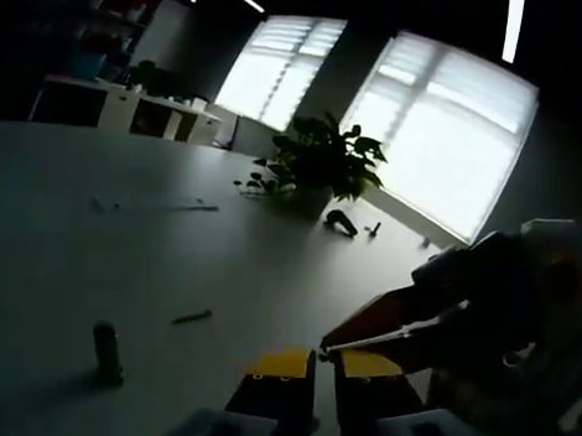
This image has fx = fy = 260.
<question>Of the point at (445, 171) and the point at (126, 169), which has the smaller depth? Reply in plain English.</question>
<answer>The point at (126, 169) is nearer.</answer>
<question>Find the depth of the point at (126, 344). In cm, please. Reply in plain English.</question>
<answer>Maybe 20.3 cm.</answer>
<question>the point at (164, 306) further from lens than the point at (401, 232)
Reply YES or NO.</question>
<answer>NO</answer>
